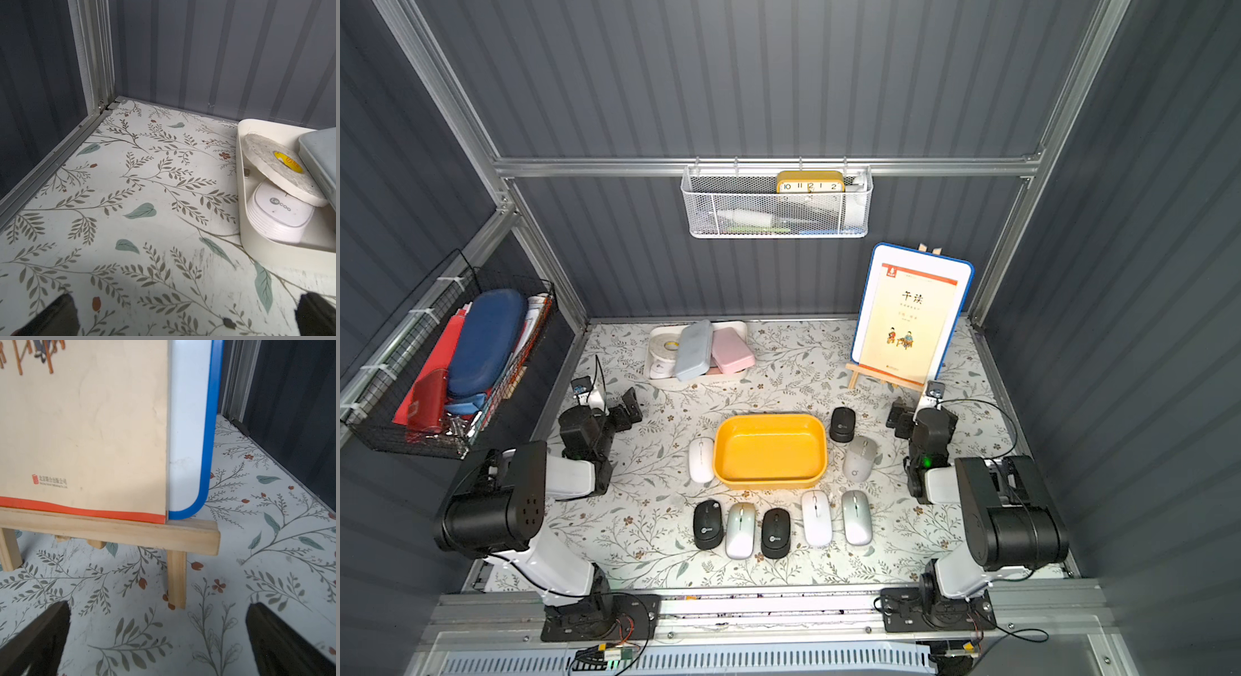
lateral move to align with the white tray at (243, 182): right by 5.7 centimeters
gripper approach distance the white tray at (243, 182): 13.5 centimeters
